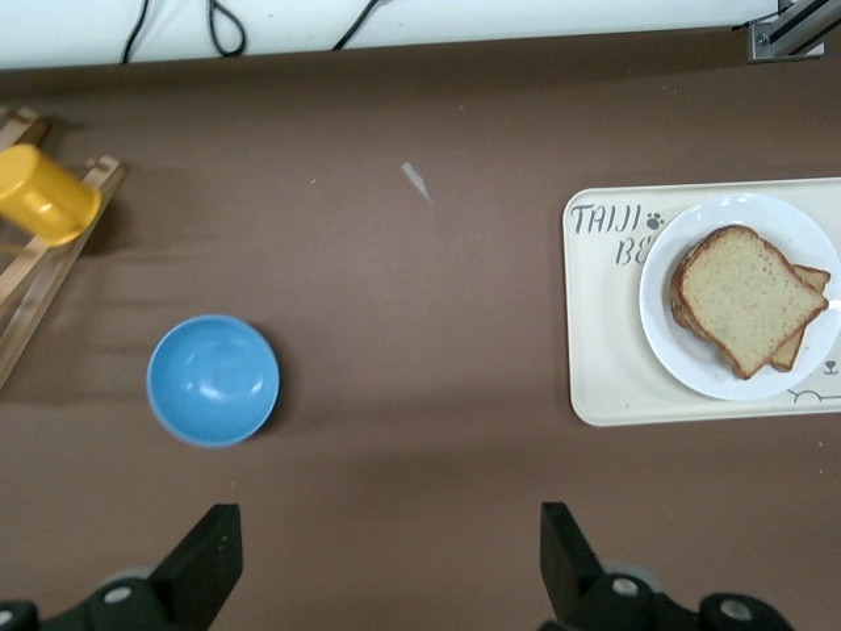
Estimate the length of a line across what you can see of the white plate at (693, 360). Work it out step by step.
Physical size ≈ 22.9 cm
Opposite edges: (740, 193), (740, 398)
Size in pixels = 398 − 193 = 205 px
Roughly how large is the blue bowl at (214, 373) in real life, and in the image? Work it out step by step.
Physical size ≈ 13.6 cm
Opposite edges: (147, 381), (280, 381)
Size in pixels = 280 − 147 = 133 px
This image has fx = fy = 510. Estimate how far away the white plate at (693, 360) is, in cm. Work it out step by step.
Depth = focal length × physical size ÷ size in pixels = 510 × 22.9 ÷ 205 = 57.0 cm
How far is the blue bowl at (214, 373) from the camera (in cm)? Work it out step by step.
Depth = focal length × physical size ÷ size in pixels = 510 × 13.6 ÷ 133 = 52.2 cm
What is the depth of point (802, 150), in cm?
57.5
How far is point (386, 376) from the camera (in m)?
0.572
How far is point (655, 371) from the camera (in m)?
0.577
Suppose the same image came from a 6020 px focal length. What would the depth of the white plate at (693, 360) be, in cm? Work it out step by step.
Depth = focal length × physical size ÷ size in pixels = 6020 × 22.9 ÷ 205 = 672.5 cm
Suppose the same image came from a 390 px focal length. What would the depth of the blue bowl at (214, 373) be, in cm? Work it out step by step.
Depth = focal length × physical size ÷ size in pixels = 390 × 13.6 ÷ 133 = 39.9 cm
